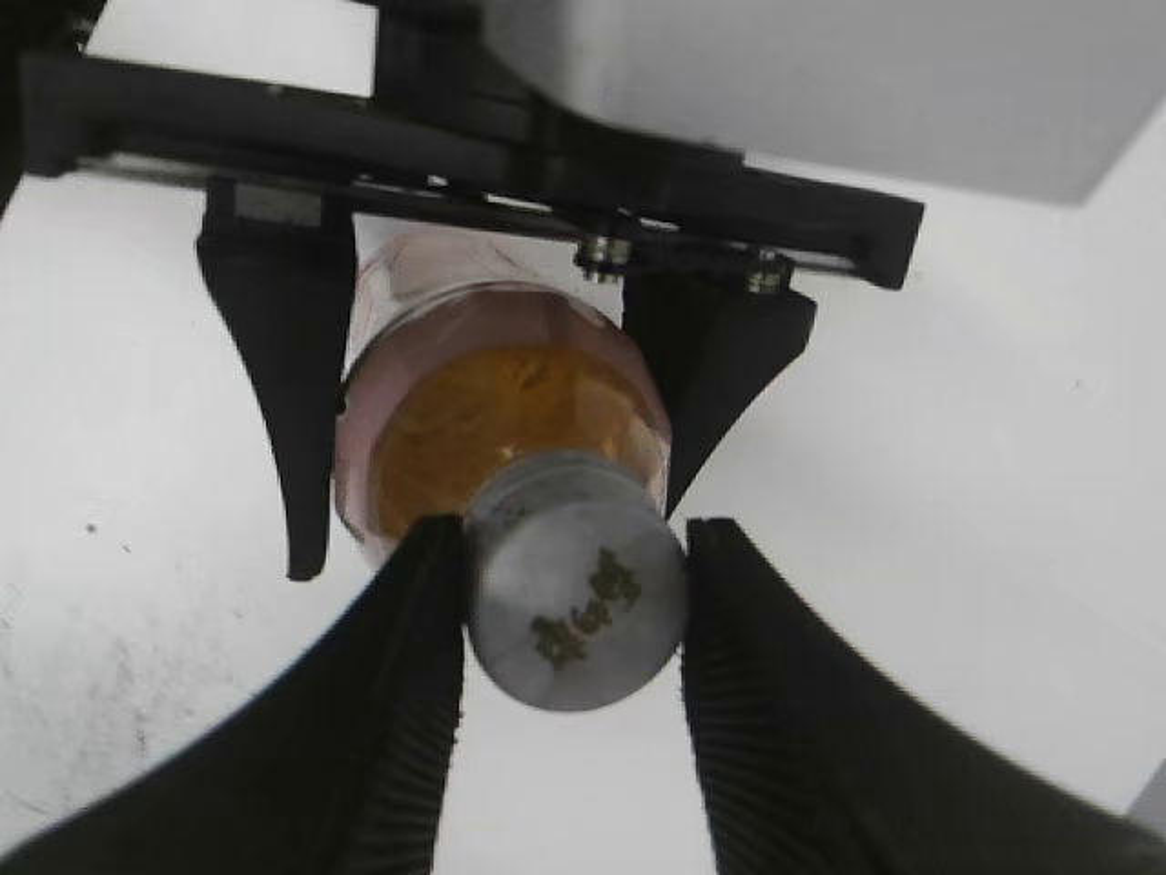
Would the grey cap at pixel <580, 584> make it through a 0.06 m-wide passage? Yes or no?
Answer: Yes
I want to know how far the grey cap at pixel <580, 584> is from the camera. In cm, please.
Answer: That's 10.6 cm.
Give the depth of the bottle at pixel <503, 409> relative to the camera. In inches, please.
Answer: Its depth is about 5.3 in.
